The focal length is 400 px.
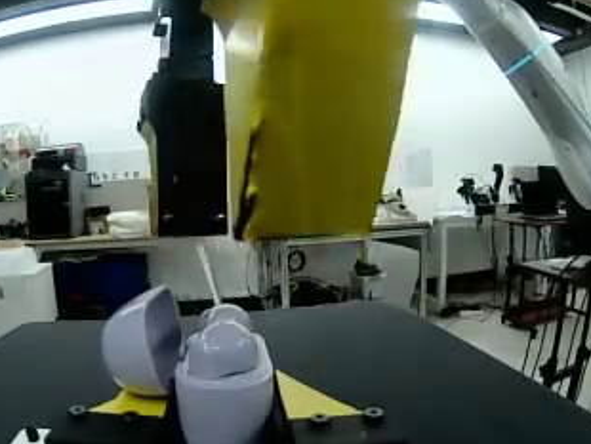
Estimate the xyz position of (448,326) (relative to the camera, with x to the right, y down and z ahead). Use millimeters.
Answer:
(1106, 728, 2650)

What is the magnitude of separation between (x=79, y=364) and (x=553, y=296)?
3355mm

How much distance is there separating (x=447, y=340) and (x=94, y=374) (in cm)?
46.3

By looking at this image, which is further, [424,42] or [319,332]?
[424,42]

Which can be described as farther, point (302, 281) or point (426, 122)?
point (426, 122)

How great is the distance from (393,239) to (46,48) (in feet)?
10.596

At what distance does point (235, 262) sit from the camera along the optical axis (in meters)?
3.108

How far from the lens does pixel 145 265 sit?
107.72 inches

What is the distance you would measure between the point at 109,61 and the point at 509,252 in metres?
3.393

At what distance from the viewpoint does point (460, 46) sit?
3.444 meters

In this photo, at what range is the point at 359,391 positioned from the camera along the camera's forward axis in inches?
15.54

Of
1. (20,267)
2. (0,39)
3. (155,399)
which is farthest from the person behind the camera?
(0,39)

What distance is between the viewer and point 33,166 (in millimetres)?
2408

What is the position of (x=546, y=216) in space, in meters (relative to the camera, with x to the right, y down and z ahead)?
(1.748, -0.041, 2.397)

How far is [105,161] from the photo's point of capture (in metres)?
2.842

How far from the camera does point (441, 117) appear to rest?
3.374 meters

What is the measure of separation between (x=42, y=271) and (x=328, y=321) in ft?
6.432

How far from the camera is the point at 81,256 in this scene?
2.497 meters

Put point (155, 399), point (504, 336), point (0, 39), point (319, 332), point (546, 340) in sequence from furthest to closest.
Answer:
point (0, 39) → point (504, 336) → point (546, 340) → point (319, 332) → point (155, 399)

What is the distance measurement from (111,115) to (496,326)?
329.9cm

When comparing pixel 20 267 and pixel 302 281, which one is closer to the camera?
pixel 20 267

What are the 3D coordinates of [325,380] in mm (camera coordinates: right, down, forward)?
(37, 176, 426)

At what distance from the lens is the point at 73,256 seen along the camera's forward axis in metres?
2.483
